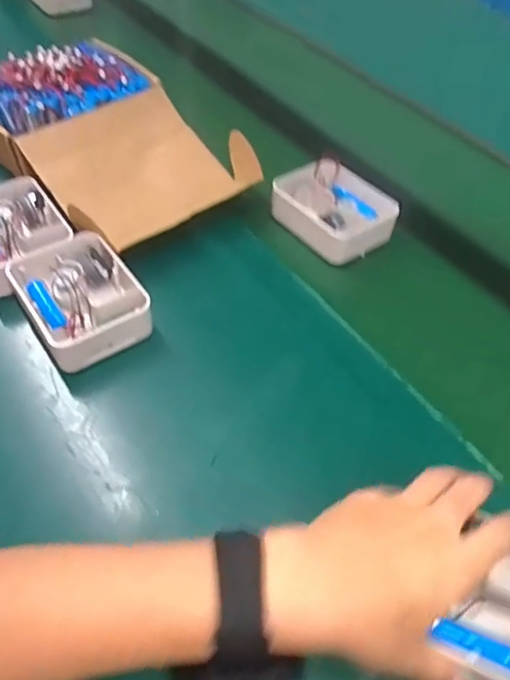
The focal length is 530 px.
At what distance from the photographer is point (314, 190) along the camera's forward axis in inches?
25.83

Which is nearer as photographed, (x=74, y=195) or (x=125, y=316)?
(x=125, y=316)

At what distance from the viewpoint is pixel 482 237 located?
75.7cm

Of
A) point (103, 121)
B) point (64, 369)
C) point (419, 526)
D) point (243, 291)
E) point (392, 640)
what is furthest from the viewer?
point (103, 121)

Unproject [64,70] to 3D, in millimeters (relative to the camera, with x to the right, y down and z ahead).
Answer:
(-237, -335, 657)

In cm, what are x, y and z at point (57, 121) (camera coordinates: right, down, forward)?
(-24.4, -27.1, 65.3)

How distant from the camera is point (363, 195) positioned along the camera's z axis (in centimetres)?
63.6

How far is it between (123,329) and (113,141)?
11.15 inches

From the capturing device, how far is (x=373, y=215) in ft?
1.990

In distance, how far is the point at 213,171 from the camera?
661mm

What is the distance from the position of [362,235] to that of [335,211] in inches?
1.67

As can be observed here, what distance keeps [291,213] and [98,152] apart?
0.242m

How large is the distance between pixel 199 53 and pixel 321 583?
115.3 cm

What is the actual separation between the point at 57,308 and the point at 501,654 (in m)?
0.434

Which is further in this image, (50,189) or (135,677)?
(50,189)

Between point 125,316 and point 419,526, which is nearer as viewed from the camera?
point 419,526

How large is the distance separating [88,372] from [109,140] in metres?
0.314

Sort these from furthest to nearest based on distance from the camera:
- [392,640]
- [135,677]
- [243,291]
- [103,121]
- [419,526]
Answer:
[103,121], [243,291], [135,677], [419,526], [392,640]

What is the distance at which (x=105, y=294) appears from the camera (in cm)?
54.4

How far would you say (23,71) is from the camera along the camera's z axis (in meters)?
0.650

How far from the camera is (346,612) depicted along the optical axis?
25.9 cm

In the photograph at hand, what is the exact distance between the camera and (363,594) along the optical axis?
266mm

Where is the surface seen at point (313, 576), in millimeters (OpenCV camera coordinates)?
(29, 117, 265)
